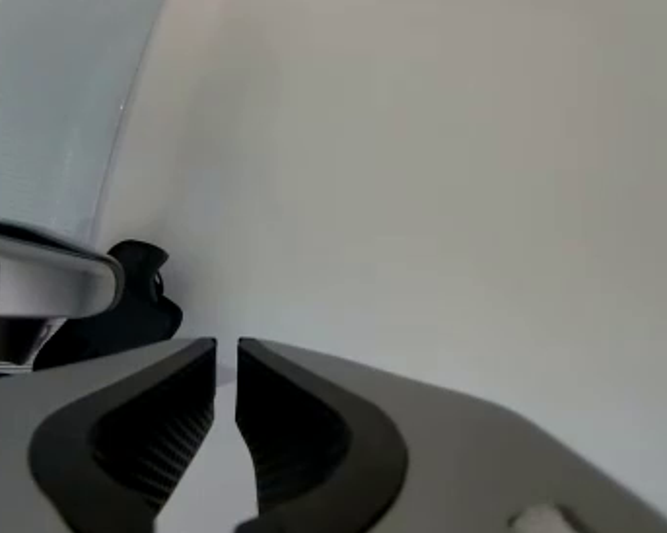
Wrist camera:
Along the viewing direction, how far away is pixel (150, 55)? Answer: Somewhere near 86.8 centimetres.
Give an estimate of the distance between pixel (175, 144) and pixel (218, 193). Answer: The distance is about 41.9 centimetres.
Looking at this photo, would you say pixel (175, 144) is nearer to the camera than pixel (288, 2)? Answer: No
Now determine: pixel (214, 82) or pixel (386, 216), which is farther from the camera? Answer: My answer is pixel (214, 82).
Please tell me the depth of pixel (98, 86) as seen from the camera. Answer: The depth is 73.6 centimetres.
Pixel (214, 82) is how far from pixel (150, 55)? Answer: I'd say 32.2 centimetres.
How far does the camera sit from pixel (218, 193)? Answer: Looks like 98.4 centimetres.
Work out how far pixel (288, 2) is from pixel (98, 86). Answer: ~85.6 centimetres
